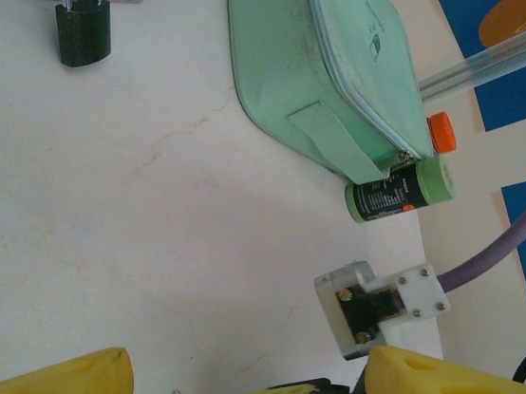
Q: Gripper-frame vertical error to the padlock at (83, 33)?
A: Up: 76 mm.
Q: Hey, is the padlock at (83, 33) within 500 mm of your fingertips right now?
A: Yes.
